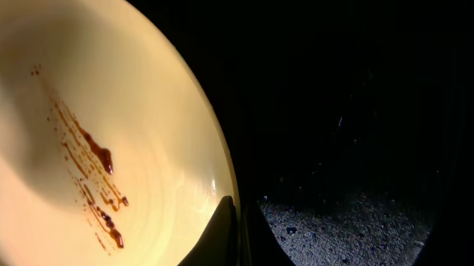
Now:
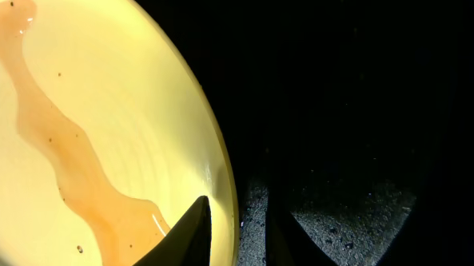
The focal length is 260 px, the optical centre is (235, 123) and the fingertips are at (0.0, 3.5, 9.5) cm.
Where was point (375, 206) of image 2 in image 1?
[388, 239]
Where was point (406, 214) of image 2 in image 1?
[419, 248]
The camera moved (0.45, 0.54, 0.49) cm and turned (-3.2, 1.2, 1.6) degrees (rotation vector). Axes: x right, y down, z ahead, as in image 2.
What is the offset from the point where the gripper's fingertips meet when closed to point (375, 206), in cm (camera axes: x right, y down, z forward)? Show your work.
Match in image 1: (388, 239)
Lens distortion: small
Corrected for the turn = (388, 239) rotated by (3.2, -1.2, -1.6) degrees = (380, 217)
Disparity in y = 217 - 206 = 11 px
Pixels from centre = 217 - 123 = 94 px
Depth = (focal length * move down - pixels from centre * move ahead) / disparity = (260 * 0.54 - 94 * 0.49) / 11 = (140.4 - 46.06) / 11 = 94.34 / 11 = 8.6 cm
Right of the camera = (x - centre x) * depth / focal length = (375 - 235) * 8.6 / 260 = 4.6 cm
Down from the camera = (y - centre y) * depth / focal length = (206 - 123) * 8.6 / 260 = 2.7 cm
Offset = (right, down, depth) - fingertips = (4.6, 2.7, 8.6) - (0.0, 3.5, 9.5) = (4.6, -0.8, -0.9) cm
Would the fingertips close on that exact spot? maybe
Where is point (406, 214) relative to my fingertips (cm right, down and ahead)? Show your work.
Match in image 1: (419, 248)
Lens distortion: small
Corrected for the turn = (419, 248) rotated by (3.2, -1.2, -1.6) degrees = (410, 224)
Disparity in y = 224 - 214 = 10 px
Pixels from centre = 224 - 123 = 101 px
Depth = (focal length * move down - pixels from centre * move ahead) / disparity = (260 * 0.54 - 101 * 0.49) / 10 = (140.4 - 49.49) / 10 = 90.91 / 10 = 9.1 cm
Right of the camera = (x - centre x) * depth / focal length = (406 - 235) * 9.1 / 260 = 6.0 cm
Down from the camera = (y - centre y) * depth / focal length = (214 - 123) * 9.1 / 260 = 3.2 cm
Offset = (right, down, depth) - fingertips = (6.0, 3.2, 9.1) - (0.0, 3.5, 9.5) = (6.0, -0.3, -0.4) cm
Would the fingertips close on that exact spot? no
